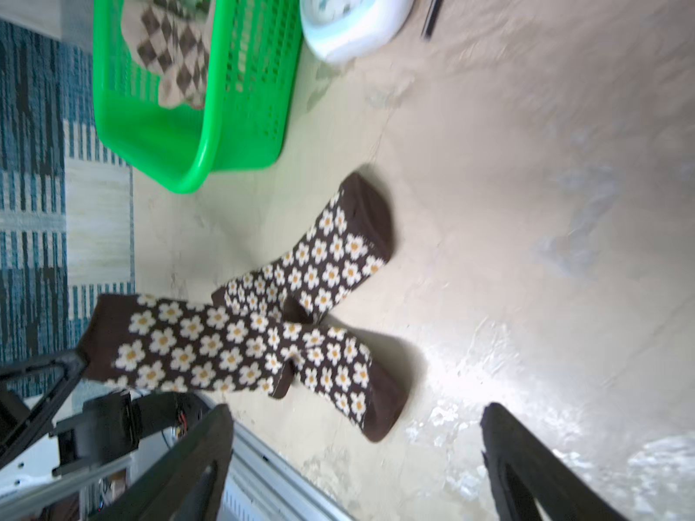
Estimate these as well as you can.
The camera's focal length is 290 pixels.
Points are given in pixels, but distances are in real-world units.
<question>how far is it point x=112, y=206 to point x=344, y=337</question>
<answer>Roughly 70.9cm.</answer>
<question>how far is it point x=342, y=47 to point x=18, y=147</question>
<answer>Roughly 71.2cm.</answer>
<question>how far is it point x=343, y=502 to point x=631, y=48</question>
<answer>Roughly 38.4cm.</answer>
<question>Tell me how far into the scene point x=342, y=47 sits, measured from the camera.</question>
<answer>Roughly 23.0cm.</answer>
